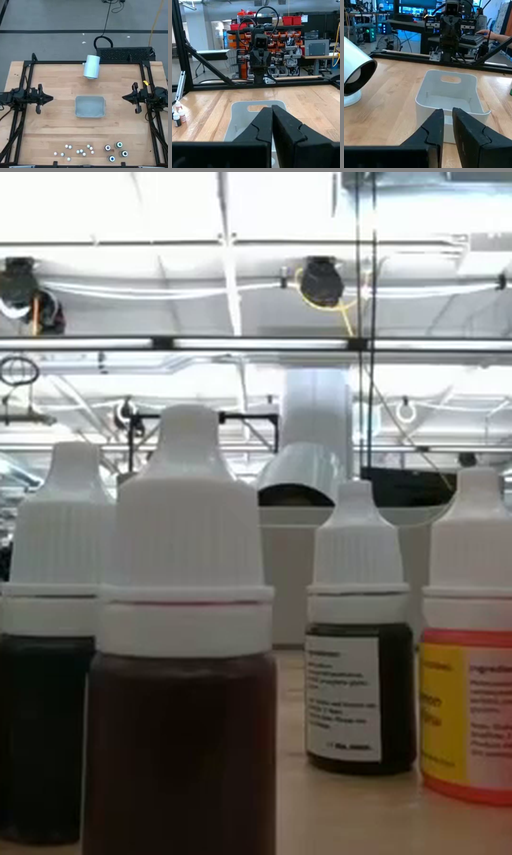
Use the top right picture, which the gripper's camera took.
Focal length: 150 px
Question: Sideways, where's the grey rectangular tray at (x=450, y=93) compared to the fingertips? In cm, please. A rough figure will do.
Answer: About 4cm right.

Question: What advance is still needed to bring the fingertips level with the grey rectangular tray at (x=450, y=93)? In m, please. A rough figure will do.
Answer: About 0.32m.

